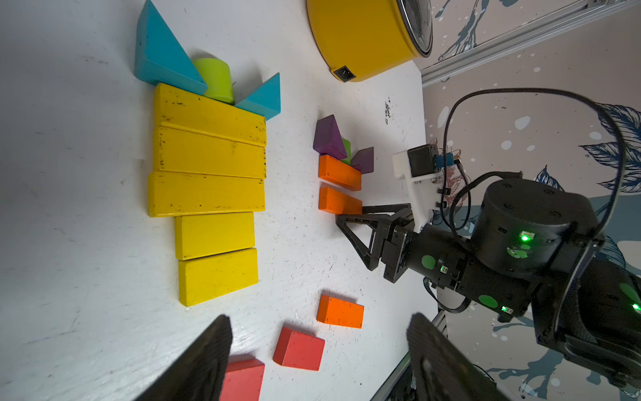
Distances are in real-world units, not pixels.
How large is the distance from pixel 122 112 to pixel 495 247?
302 millimetres

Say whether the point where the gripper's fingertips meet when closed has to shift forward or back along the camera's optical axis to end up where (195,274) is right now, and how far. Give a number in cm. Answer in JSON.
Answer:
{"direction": "forward", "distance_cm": 7.1}

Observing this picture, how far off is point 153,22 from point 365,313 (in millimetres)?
404

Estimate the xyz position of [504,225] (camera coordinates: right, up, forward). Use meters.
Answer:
(0.147, -0.021, 0.178)

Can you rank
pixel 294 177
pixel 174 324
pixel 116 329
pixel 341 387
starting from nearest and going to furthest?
pixel 116 329 → pixel 174 324 → pixel 294 177 → pixel 341 387

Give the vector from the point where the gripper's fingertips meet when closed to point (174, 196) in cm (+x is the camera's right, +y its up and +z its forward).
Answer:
(-10.3, 5.0, 6.6)

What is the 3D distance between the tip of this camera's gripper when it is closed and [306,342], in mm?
180

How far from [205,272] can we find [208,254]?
1.3cm

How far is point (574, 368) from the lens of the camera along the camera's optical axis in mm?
526

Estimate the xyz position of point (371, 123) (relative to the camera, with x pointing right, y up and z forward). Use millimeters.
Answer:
(102, 132, 437)

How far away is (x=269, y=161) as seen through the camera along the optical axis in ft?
0.803

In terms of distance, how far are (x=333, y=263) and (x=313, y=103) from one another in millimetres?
209

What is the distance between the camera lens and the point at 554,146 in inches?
21.94

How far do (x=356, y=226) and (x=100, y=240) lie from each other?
0.984 ft

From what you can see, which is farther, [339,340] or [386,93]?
[386,93]

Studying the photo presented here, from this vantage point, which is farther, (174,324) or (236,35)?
(236,35)

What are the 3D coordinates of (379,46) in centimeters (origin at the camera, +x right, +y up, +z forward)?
(7.7, 17.8, 28.7)

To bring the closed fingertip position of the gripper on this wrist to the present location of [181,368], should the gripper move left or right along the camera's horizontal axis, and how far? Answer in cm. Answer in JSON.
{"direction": "left", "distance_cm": 4.1}

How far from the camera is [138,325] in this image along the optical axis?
0.496 feet

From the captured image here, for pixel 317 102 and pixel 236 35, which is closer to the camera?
pixel 236 35

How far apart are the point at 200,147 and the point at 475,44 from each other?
84.5 cm

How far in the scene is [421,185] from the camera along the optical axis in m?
0.257

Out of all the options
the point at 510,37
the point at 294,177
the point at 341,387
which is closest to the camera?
the point at 294,177

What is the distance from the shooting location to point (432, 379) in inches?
3.09

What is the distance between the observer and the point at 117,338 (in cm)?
14.3

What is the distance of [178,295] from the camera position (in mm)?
170

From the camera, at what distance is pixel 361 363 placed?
1.138ft
